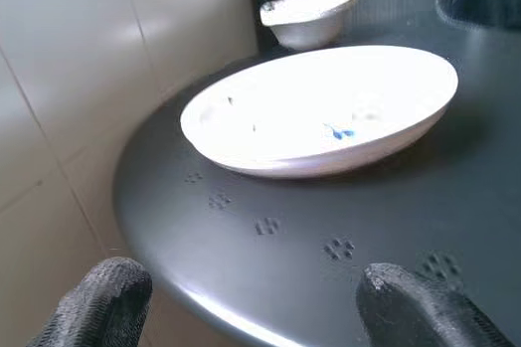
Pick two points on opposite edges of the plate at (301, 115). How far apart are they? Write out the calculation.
True size: about 21.0 cm
Edges: (184, 135), (456, 90)
Size in the image = sqrt((456 - 184)^2 + (135 - 90)^2) = 276 px
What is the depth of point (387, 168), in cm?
29.4
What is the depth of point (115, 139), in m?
0.493
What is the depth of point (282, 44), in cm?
62.2
